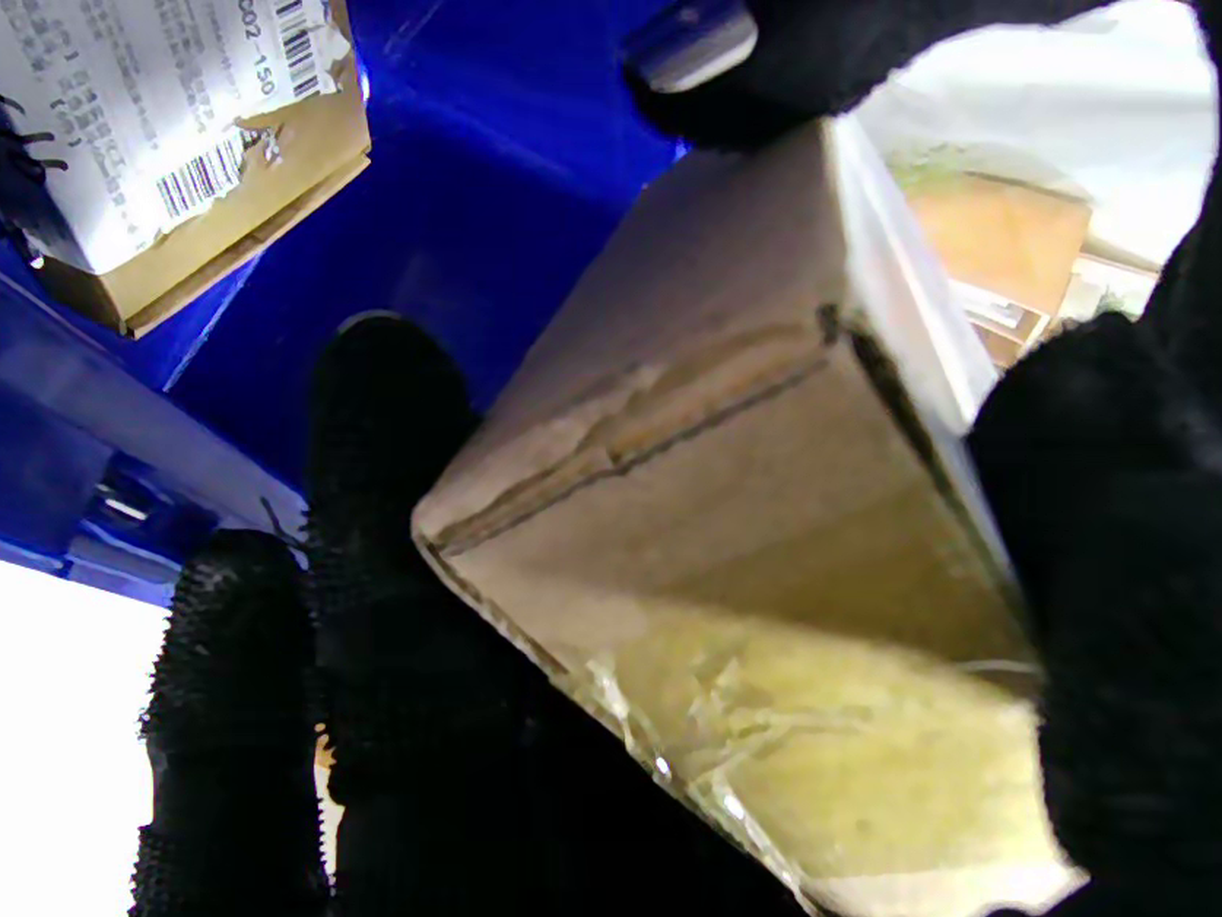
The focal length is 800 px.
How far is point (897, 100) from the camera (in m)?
0.972
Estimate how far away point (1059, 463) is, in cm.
7.3
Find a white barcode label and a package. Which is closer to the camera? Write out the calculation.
White barcode label: pixel (208, 177), depth ≈ 21.4 cm
Package: pixel (701, 520), depth ≈ 7.2 cm
Depths: 7.2 < 21.4
Closer: package
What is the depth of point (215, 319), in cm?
28.1
